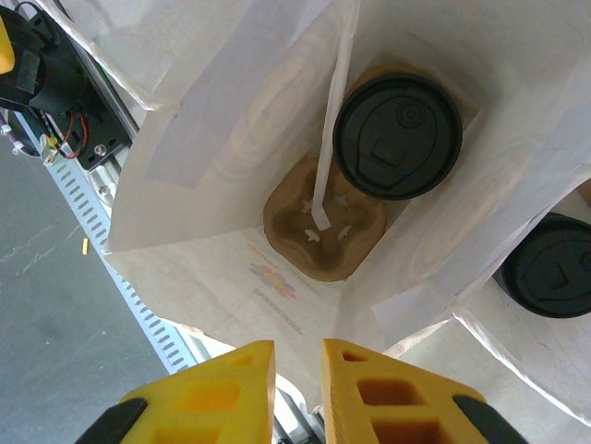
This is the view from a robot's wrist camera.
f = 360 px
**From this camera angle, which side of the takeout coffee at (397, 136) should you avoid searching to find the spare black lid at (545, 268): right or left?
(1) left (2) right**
1

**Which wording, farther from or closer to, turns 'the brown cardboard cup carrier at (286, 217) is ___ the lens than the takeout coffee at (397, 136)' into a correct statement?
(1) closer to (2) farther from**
2

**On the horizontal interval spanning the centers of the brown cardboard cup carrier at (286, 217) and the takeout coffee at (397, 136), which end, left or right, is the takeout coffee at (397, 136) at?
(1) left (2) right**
2

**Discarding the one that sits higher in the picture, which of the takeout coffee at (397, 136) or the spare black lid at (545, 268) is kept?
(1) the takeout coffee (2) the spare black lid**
2

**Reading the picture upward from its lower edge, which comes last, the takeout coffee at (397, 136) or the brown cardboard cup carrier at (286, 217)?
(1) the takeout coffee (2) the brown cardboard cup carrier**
1

